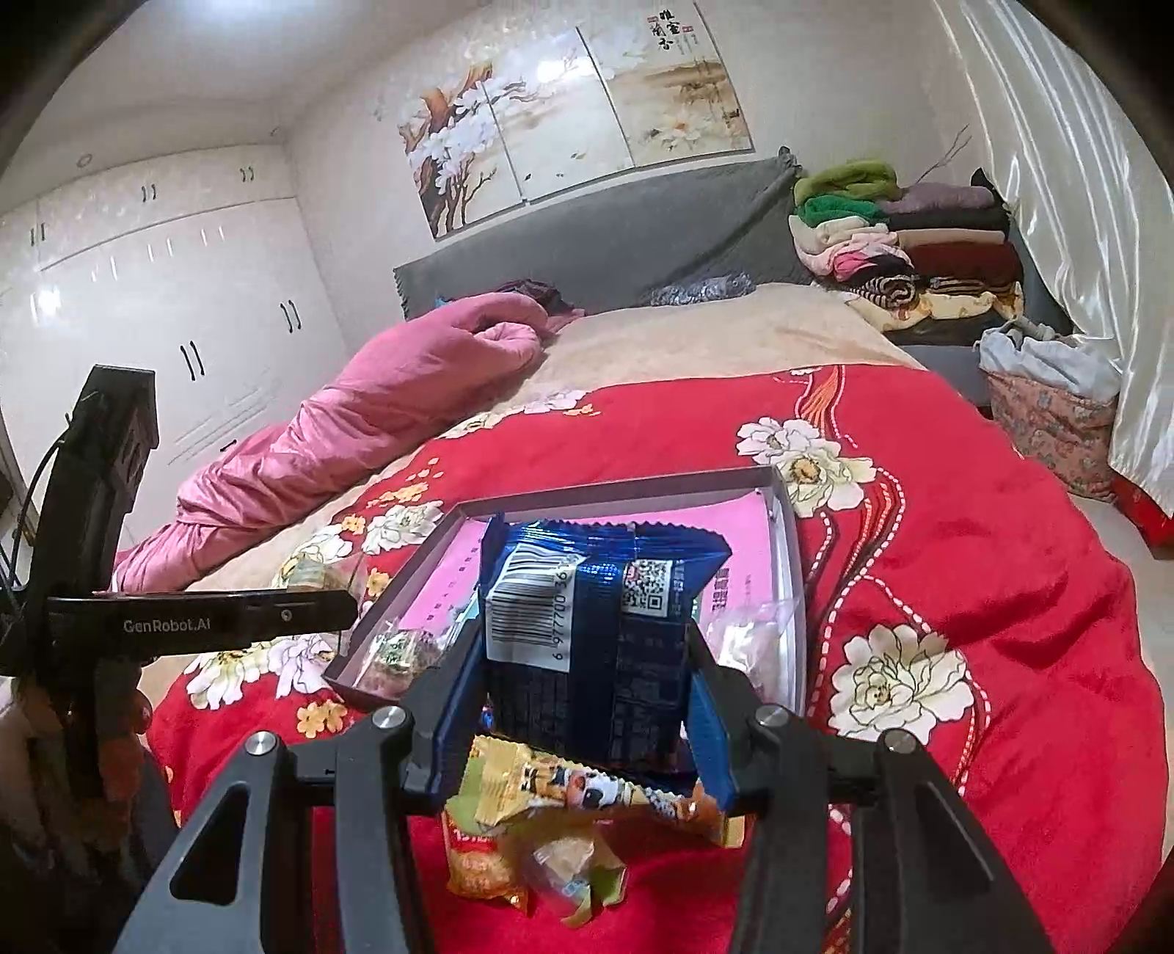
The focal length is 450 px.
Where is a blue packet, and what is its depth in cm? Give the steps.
Pixel: (585, 607)
Edge pixels: (483, 622), (686, 653)
Size in the image = sqrt((686 - 483)**2 + (653 - 622)**2) = 205 px
Real size ~ 4.7 cm
Depth = focal length * real size / size in the image = 450 * 4.7 / 205 = 10.3 cm
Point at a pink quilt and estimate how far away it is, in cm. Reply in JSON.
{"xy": [425, 372], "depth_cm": 82.7}
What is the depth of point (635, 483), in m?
0.373
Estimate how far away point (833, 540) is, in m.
0.270
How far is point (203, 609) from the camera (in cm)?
10.6
